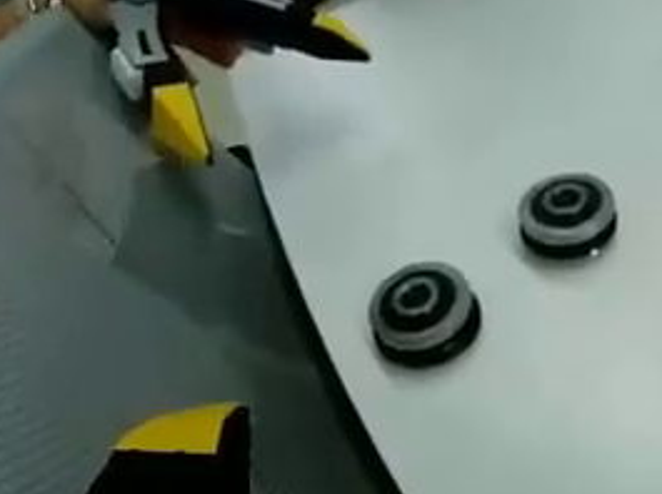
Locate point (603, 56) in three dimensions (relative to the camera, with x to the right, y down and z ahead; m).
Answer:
(0.184, -0.131, 0.312)

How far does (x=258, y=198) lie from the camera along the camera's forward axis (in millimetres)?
370

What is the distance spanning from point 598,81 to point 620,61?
30mm

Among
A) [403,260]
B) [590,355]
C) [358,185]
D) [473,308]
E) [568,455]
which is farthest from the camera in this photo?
[358,185]

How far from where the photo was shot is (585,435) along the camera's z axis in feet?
0.52

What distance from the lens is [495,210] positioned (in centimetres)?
25.2

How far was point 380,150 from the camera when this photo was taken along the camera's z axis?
1.087ft

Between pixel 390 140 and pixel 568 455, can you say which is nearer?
pixel 568 455

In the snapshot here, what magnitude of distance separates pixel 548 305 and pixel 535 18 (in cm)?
30.3

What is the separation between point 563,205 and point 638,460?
0.364 ft

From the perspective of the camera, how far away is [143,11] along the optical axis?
0.960ft

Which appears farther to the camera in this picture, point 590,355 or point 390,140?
point 390,140

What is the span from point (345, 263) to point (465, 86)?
16.8 cm

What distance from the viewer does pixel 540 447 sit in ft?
0.53

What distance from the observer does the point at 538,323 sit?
19.7 cm

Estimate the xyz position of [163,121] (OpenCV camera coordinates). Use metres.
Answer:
(-0.093, -0.062, 0.272)

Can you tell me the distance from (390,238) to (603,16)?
272mm

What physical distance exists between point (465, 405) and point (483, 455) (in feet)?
0.07

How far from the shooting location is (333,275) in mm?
268

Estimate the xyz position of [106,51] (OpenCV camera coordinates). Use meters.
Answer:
(-0.160, -0.118, 0.319)

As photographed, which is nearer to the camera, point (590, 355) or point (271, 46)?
point (590, 355)

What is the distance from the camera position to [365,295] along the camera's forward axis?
0.25 m

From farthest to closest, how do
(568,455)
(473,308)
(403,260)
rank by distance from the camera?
(403,260) → (473,308) → (568,455)
